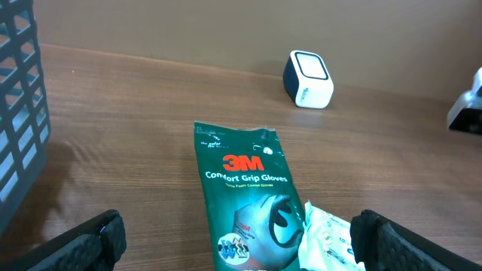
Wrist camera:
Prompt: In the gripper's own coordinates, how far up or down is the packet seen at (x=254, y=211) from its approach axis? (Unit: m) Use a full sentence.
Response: In gripper coordinates, the vertical correction needed to align with the packet seen at (x=254, y=211) is 0.128 m down.

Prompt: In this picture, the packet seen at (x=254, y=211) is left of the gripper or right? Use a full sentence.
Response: Relative to the gripper, the packet seen at (x=254, y=211) is on the right.

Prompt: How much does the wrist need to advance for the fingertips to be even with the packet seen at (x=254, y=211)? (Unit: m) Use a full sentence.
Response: The along-axis distance from the fingertips to the packet seen at (x=254, y=211) works out to 0.141 m.

